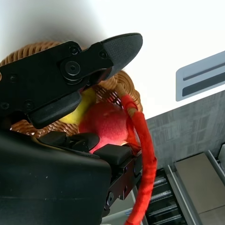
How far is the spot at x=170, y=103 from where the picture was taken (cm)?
40.4 cm

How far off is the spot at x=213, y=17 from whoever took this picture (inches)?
10.5 in

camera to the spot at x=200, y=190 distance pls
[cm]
286.2 cm

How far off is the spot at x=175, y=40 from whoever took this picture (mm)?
279 mm

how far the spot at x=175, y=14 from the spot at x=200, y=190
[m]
3.212 m

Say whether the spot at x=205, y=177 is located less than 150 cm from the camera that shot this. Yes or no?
No

